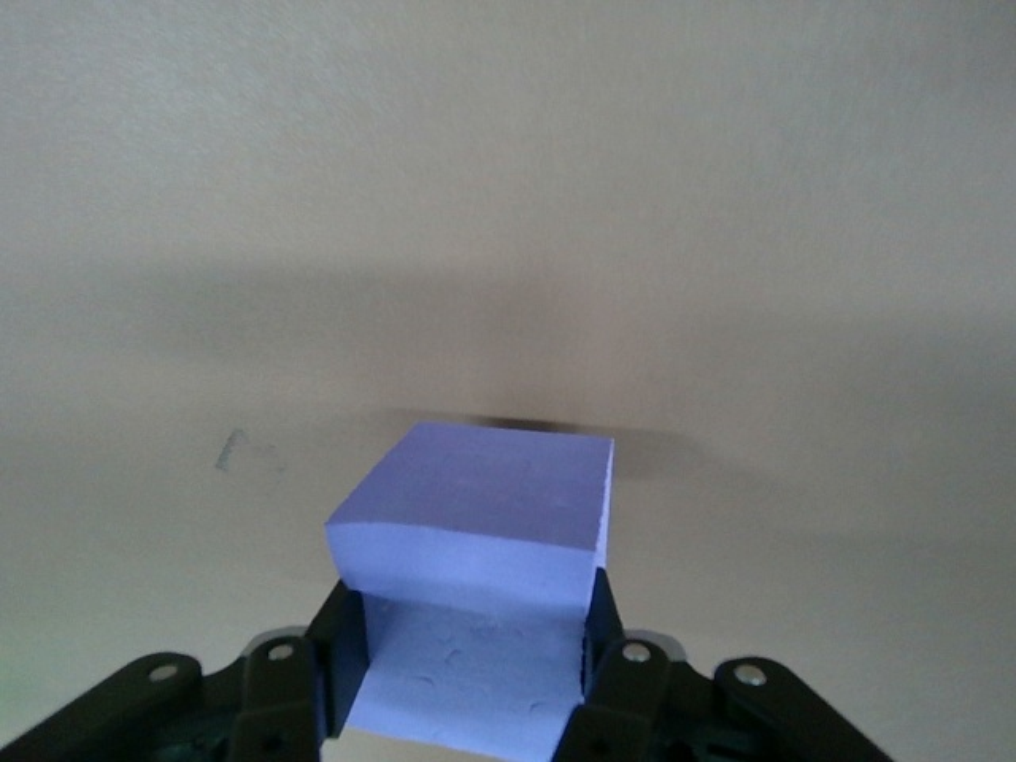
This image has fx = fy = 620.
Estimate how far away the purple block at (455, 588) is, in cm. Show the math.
Real span ≈ 5.4 cm
Endpoints: (345, 579), (588, 601)
Span in the image = √((588 - 345)² + (601 - 579)²) = 244 px
Depth = focal length × real span / span in the image = 620 × 5.4 / 244 = 13.7 cm
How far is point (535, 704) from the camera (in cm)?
13.8
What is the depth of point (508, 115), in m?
0.181
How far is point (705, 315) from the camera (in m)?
0.190
